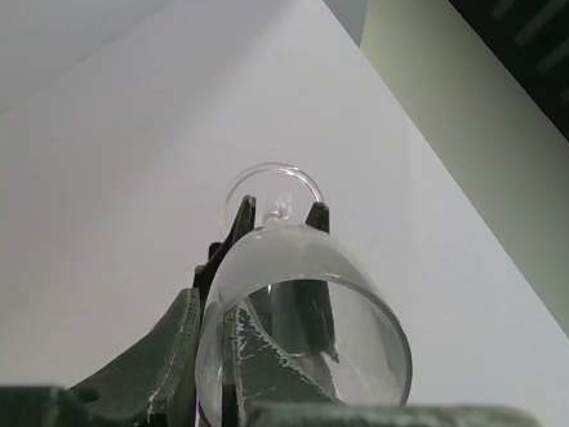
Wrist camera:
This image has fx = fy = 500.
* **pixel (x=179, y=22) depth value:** 86 centimetres.
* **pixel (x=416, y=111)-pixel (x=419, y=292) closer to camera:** Pixel (x=419, y=292).
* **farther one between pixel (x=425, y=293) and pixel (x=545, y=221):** Pixel (x=545, y=221).
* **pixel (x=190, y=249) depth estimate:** 79 centimetres.
